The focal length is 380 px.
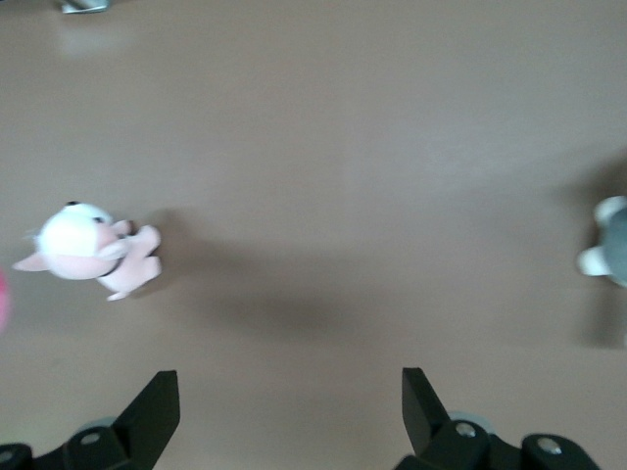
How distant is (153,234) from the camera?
0.654 m

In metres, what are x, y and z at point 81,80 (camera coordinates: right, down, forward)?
(-0.422, -0.281, 0.677)

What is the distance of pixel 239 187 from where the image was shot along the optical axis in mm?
633

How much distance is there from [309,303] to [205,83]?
40.4cm

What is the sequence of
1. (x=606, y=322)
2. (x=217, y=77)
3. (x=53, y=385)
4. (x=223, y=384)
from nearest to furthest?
(x=606, y=322), (x=217, y=77), (x=223, y=384), (x=53, y=385)

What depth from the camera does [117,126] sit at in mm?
670

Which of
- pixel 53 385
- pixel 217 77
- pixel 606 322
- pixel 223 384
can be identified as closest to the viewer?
pixel 606 322

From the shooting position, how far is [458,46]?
543 millimetres

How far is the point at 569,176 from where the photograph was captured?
530mm

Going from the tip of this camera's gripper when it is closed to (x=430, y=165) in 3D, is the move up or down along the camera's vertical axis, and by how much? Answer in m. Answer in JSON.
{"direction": "up", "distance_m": 0.166}

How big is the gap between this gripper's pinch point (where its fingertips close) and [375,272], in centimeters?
44.8

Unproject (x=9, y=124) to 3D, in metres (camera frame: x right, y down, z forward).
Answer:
(-0.586, -0.214, 0.718)

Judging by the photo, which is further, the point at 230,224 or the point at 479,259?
the point at 230,224

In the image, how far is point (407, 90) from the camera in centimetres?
56.4

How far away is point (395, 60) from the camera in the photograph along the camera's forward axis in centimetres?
56.3

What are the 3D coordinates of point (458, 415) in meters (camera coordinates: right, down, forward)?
(0.224, 0.283, 0.593)

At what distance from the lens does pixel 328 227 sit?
0.608 meters

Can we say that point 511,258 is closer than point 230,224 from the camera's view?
Yes

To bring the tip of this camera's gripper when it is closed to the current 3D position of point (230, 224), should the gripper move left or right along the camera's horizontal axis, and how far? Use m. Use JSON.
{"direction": "left", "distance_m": 0.133}

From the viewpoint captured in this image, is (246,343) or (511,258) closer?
(511,258)

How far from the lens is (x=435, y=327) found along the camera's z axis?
58.9 centimetres

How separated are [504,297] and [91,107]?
76.7 cm

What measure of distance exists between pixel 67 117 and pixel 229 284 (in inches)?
17.03

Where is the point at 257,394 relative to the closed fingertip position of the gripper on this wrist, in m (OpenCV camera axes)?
(-0.092, 0.217, 0.498)

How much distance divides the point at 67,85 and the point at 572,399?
0.989 meters

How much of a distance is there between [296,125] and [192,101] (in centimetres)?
18.7

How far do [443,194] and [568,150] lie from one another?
7.02 inches
